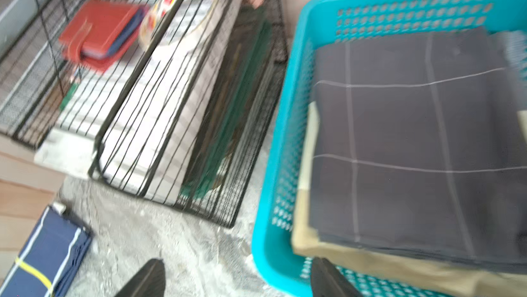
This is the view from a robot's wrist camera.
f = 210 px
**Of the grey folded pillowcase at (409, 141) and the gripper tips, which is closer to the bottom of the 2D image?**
the gripper tips

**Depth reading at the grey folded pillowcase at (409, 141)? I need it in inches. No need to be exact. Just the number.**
9

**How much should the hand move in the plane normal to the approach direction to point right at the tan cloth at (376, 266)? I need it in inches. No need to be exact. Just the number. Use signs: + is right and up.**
[5, -4]

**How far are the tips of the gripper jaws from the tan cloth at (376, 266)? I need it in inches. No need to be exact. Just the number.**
7

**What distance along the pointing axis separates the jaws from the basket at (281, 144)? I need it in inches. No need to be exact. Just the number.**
6

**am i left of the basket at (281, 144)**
yes

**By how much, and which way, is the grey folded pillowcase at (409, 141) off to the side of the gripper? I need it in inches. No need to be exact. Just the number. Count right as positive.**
7

